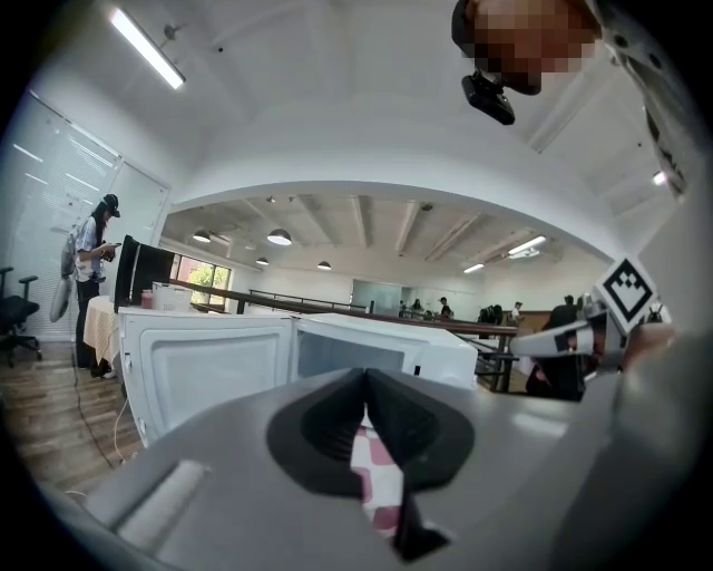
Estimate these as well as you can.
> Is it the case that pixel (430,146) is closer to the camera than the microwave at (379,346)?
no
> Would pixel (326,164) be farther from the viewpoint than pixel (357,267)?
no
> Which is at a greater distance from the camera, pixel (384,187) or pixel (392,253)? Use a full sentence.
Seen from the camera, of pixel (384,187) and pixel (392,253) the further one is pixel (392,253).
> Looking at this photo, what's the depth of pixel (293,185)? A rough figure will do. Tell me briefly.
The picture puts pixel (293,185) at a depth of 5 feet.
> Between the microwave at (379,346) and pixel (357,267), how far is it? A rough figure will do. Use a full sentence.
Measured point to point, pixel (357,267) and the microwave at (379,346) are 17 feet apart.
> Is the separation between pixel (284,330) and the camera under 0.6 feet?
no
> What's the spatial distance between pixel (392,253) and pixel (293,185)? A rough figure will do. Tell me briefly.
Straight-line distance, pixel (392,253) to pixel (293,185): 14 feet.
